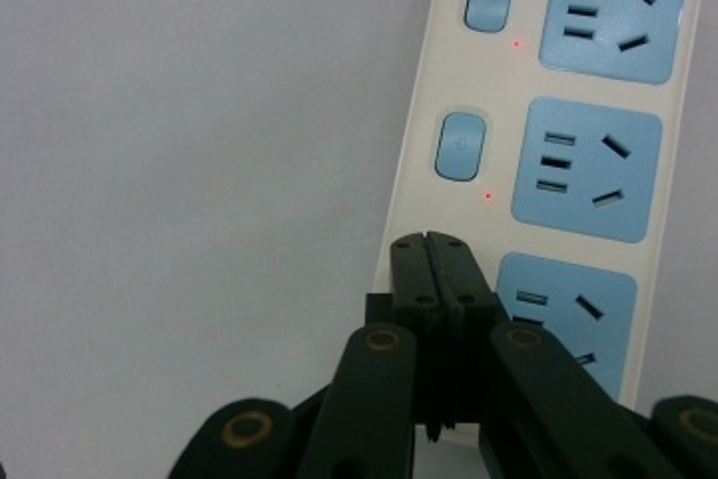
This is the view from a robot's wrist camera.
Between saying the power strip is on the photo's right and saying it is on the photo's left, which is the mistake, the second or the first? the second
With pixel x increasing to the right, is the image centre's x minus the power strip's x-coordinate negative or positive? negative
